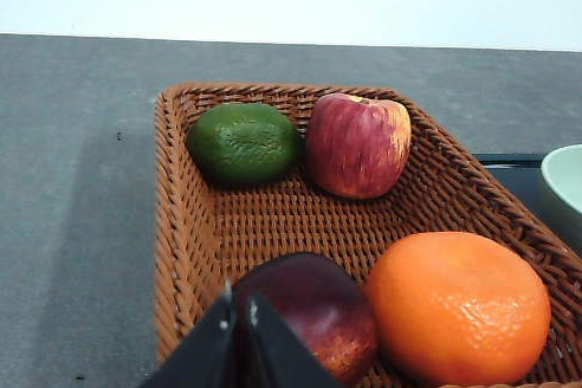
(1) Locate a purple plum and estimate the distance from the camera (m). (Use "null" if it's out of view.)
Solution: column 319, row 306, 0.208 m
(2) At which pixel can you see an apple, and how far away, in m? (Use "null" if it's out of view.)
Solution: column 360, row 143, 0.344 m
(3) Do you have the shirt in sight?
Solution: No.
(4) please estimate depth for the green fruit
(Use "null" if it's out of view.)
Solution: 0.355 m.
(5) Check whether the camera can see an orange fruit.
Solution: Yes.
